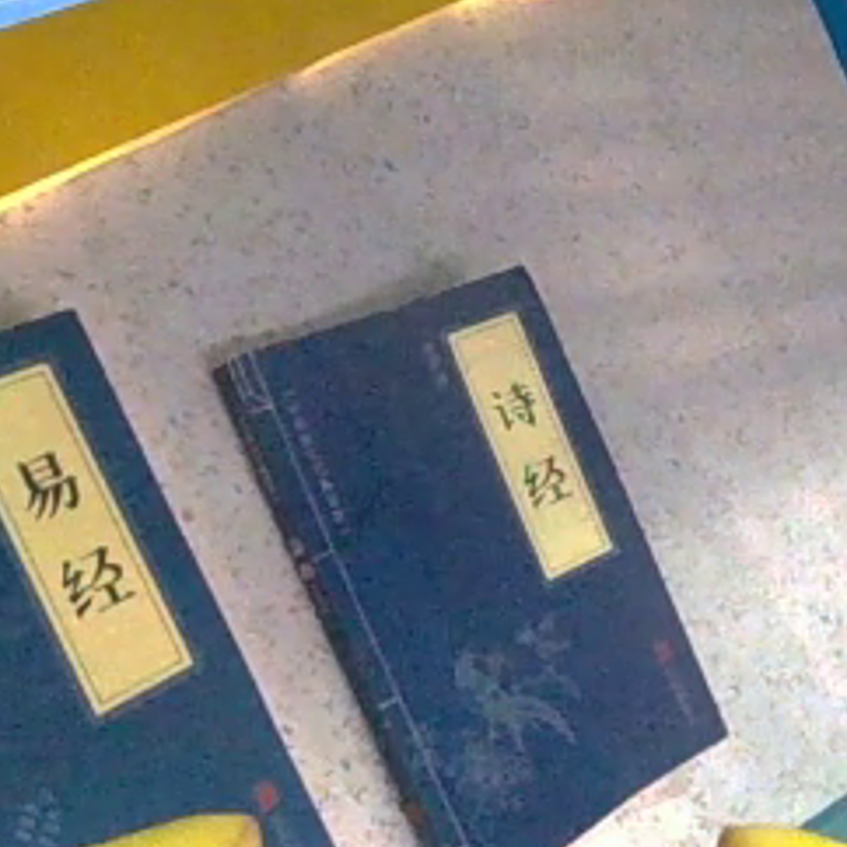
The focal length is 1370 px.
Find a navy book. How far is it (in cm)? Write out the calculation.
Location: (442, 484)
Edges: (369, 319), (588, 823)
Apparent span = sqrt((588 - 369)^2 + (823 - 319)^2) = 550 px
Actual span: about 18.1 cm
Depth = focal length * actual span / apparent span = 1370 * 18.1 / 550 = 45.1 cm
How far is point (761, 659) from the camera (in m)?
0.56
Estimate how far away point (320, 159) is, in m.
0.49
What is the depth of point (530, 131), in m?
0.58
